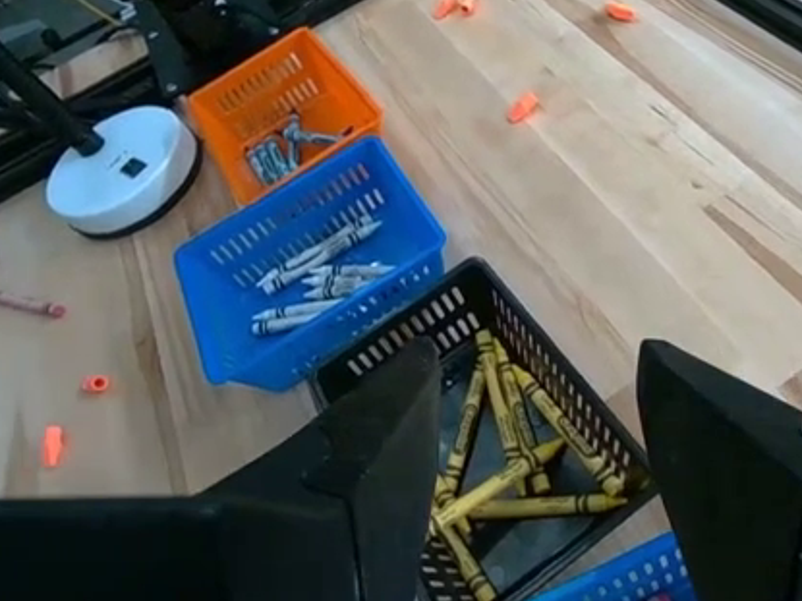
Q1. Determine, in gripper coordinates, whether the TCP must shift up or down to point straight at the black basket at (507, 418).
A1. It's down.

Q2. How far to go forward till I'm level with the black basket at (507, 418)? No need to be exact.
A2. About 19 centimeters, forward only.

